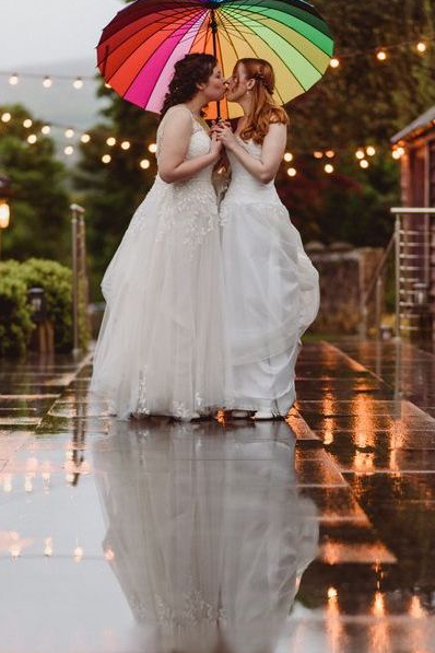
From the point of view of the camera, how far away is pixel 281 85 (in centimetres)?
917

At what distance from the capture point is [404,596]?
4.38m

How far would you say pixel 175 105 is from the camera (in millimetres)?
8388

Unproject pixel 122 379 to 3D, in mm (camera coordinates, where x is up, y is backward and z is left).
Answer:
(-302, -8499, 544)

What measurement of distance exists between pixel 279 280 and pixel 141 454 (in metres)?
1.82

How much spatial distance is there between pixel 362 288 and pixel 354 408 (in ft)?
76.1

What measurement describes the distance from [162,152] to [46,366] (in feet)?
16.6

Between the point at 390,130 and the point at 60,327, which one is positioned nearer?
the point at 60,327

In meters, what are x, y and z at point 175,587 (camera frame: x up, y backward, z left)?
(-0.80, -4.55, 0.13)

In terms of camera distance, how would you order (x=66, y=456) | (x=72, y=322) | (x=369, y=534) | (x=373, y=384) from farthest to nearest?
(x=72, y=322)
(x=373, y=384)
(x=66, y=456)
(x=369, y=534)

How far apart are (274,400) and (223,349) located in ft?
1.38

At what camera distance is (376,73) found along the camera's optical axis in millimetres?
33391

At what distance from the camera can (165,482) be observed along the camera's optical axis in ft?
20.7

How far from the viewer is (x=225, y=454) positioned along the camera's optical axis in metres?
7.07

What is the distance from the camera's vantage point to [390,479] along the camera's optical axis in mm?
6411

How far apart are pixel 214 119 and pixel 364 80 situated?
2544 centimetres

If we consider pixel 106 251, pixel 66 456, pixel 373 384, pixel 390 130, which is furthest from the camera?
pixel 106 251

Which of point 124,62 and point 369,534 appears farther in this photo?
point 124,62

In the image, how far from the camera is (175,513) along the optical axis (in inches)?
222

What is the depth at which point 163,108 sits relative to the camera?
848cm

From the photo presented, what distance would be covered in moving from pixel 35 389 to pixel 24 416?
1751 mm

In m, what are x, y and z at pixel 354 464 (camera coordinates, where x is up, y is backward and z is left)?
(-0.64, -6.83, -0.64)

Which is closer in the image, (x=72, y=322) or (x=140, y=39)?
(x=140, y=39)
